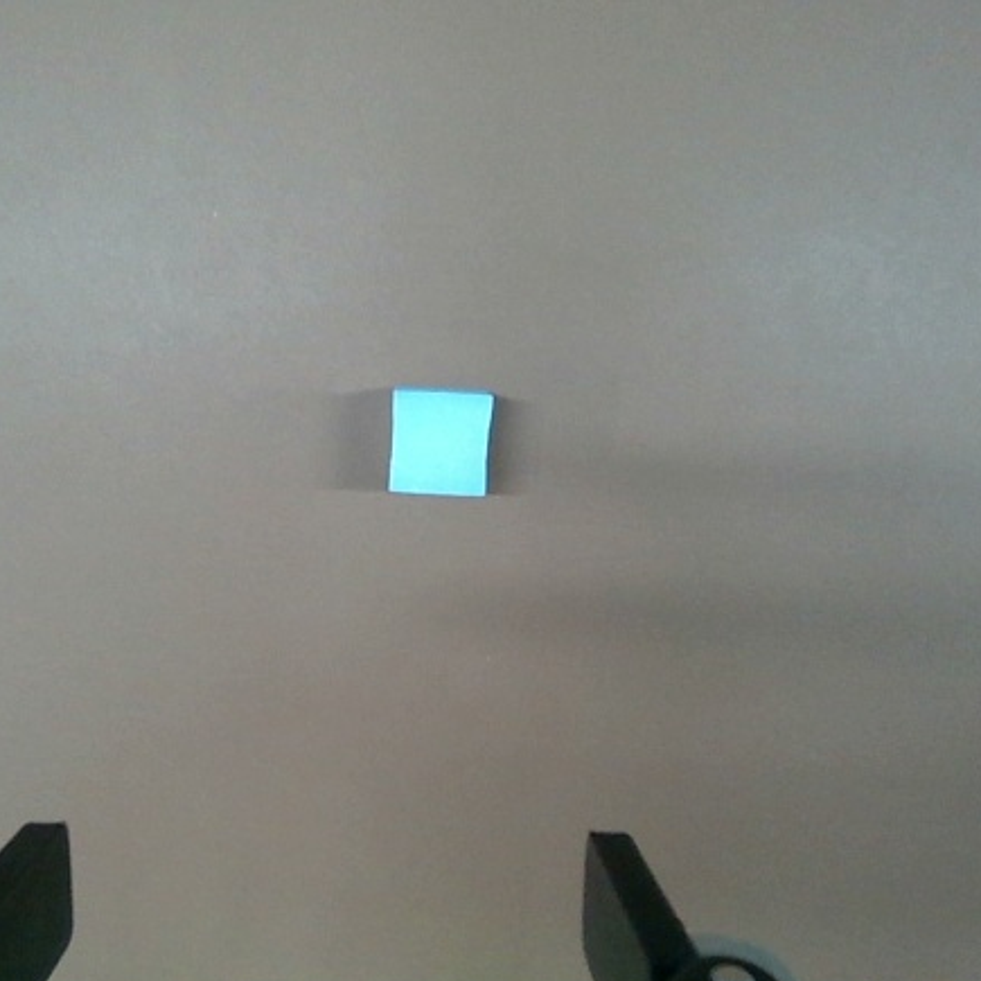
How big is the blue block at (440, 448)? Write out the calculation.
Real span ≈ 6.2 cm
Edges: (438, 495), (443, 391)
Span in the image = √((443 - 438)² + (495 - 391)²) = 104 px
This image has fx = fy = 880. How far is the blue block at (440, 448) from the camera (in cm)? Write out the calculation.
Depth = focal length · real span / span in the image = 880 · 6.2 / 104 = 52.5 cm
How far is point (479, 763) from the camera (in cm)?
64.1
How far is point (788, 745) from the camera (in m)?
0.63
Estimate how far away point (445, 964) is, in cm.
67.5
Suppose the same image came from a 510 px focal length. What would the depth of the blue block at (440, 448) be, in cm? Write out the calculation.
Depth = focal length · real span / span in the image = 510 · 6.2 / 104 = 30.4 cm
